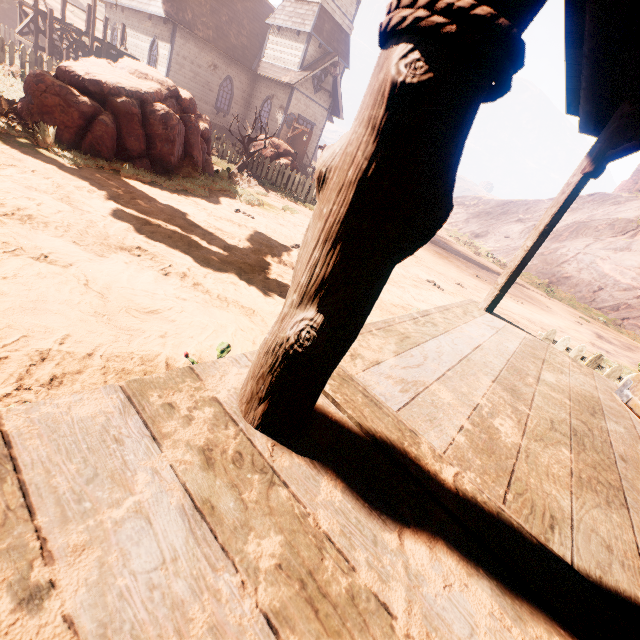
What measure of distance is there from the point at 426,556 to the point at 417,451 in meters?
0.41

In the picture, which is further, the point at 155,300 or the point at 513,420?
the point at 155,300

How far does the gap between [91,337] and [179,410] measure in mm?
1975

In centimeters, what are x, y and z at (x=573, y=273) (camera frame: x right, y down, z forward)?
(2344, -430, 2959)

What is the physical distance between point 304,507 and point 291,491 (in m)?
0.06

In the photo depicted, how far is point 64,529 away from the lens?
2.25 ft

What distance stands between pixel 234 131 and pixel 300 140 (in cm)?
530

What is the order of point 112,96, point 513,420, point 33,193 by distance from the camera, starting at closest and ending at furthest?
point 513,420
point 33,193
point 112,96

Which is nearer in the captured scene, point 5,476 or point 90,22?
point 5,476

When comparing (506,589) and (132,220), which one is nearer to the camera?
(506,589)

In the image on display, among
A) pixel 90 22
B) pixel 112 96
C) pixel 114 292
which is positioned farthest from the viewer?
pixel 90 22

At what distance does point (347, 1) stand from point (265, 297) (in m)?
26.1

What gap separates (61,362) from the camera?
7.18 ft

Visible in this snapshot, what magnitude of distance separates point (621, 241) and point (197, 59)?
125 feet

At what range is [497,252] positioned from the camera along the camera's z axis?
35.8 meters

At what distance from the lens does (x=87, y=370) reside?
7.29 ft

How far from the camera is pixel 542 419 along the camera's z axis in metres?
2.19

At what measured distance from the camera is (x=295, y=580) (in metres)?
0.78

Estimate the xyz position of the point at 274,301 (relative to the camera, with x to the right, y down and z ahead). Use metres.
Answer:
(-0.62, -0.25, 4.33)

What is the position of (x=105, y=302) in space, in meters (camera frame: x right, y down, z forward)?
(-1.97, -0.16, 2.93)

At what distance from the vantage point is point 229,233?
242 inches

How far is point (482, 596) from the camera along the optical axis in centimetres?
94

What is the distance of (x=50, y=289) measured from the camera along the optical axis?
9.13 feet
